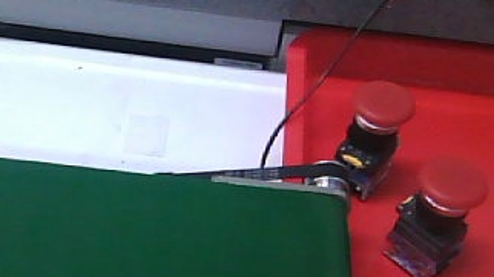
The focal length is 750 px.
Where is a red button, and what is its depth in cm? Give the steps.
Location: (454, 185)
Opposite edges: (429, 161), (474, 206)
Apparent size = sqrt((474 - 429)^2 + (206 - 161)^2) = 64 px
Physical size: about 3.6 cm
Depth = focal length * physical size / apparent size = 750 * 3.6 / 64 = 42.2 cm
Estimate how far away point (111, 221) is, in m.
0.410
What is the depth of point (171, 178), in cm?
42.9
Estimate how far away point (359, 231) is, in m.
0.497
